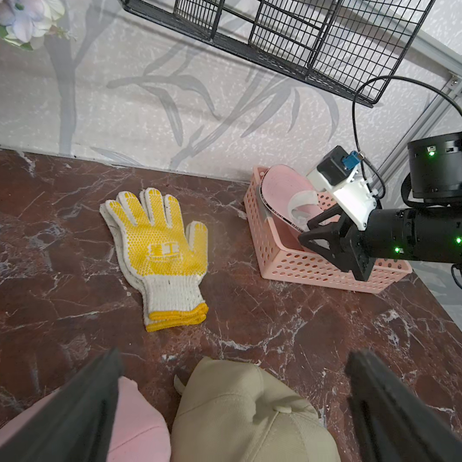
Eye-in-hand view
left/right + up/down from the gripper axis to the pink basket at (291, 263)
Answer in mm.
right: 94 and down: 207
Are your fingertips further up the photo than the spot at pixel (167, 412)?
yes
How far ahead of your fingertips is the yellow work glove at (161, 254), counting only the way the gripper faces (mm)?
289
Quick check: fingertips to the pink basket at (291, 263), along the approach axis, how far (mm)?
314
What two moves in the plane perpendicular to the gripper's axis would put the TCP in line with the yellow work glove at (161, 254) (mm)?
left: 106 and down: 171
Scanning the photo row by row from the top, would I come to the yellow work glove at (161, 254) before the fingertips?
yes
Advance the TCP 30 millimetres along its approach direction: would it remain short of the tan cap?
yes
